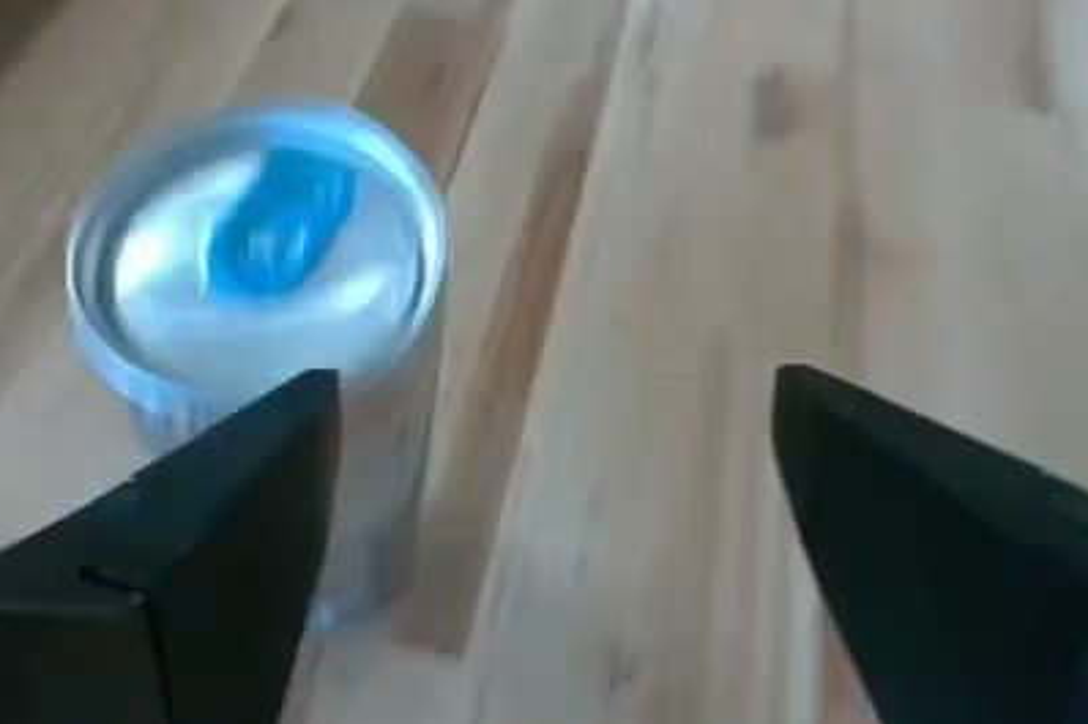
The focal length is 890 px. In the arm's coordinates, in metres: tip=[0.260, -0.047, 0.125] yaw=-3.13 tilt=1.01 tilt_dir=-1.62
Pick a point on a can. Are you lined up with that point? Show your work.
Can: at (195, 342)
Going straight down, the gripper lands at: (471, 672)
Offset right in the image ~ -0.048 m
Offset up in the image ~ 0.010 m
Image right, in the arm's axes = (cos(yaw), sin(yaw)) = (cos(-3.13), sin(-3.13)) = (-1.000, -0.012)
Image up, in the arm's axes = (-sin(yaw), cos(yaw)) = (0.012, -1.000)
Move = offset right * image right + offset up * image up = -0.048 * (-1.000, -0.012) + 0.010 * (0.012, -1.000) = (0.048, -0.009) m
Target = tip + move = (0.260, -0.047) + (0.048, -0.009) = (0.308, -0.056) m
Distance to move = sqrt(0.048**2 + (-0.009)**2) = 0.049 m
Lined up (within 0.02 m)? 0.049 >= 0.02, so no
